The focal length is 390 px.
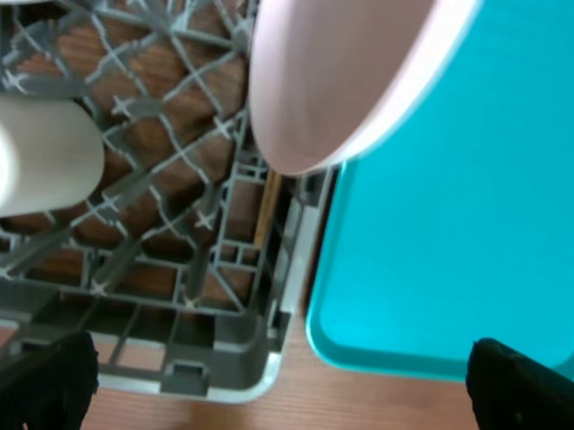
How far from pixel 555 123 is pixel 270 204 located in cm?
24.9

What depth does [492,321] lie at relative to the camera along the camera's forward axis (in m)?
0.371

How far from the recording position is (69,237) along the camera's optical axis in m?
0.288

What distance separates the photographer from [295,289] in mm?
227

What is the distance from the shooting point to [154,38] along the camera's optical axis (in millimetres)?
261

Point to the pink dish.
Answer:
(343, 83)

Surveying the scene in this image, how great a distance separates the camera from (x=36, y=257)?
0.803 ft

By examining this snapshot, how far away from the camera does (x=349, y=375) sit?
37.2 centimetres

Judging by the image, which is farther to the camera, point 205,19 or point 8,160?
point 205,19

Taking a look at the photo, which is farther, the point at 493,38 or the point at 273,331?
the point at 493,38

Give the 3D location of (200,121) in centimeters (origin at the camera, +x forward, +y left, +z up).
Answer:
(29.2, 6.5, 7.0)

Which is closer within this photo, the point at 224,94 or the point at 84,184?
the point at 84,184

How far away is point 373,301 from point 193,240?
0.169 metres

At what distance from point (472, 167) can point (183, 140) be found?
0.237 metres

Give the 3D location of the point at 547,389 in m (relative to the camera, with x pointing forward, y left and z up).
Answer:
(0.069, -0.046, -0.031)

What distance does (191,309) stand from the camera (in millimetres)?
313

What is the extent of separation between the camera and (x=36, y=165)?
7.59 inches

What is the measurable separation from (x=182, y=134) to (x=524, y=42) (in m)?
0.275
